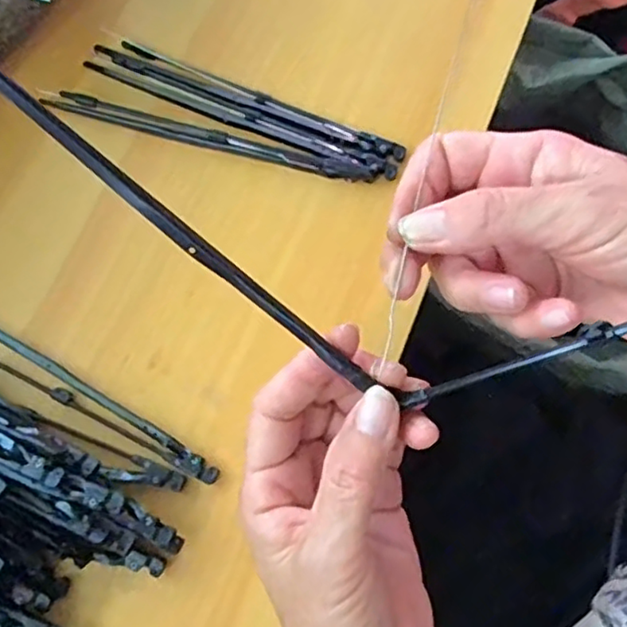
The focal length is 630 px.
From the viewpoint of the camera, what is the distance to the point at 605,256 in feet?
0.68

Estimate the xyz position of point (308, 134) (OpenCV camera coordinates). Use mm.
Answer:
(-3, -97, 343)

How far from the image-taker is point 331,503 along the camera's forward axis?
21.2 centimetres

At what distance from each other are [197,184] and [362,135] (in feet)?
0.30

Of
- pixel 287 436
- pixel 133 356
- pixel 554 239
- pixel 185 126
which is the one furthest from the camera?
pixel 185 126

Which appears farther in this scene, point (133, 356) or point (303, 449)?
point (133, 356)

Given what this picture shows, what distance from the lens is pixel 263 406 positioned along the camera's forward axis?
234 mm

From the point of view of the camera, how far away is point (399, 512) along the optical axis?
259 mm

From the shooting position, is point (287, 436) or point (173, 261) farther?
point (173, 261)

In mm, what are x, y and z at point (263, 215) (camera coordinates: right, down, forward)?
(-26, -52, 334)

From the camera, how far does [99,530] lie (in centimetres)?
26.5

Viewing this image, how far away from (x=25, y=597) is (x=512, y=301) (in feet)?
0.78

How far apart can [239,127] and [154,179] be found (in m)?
0.05

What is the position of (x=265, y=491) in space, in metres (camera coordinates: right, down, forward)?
(-0.018, 0.066, 0.236)

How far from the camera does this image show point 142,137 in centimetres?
34.7

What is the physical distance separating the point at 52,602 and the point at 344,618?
0.14 meters

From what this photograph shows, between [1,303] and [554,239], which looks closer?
[554,239]

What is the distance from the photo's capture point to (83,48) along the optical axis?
0.37 m

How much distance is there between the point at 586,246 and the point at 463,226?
1.57 inches

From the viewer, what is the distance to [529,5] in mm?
371

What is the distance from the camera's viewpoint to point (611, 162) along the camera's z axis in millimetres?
215

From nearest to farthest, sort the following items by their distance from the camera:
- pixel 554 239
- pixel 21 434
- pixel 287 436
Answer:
pixel 554 239 < pixel 287 436 < pixel 21 434

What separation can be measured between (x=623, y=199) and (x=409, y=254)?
0.07 meters
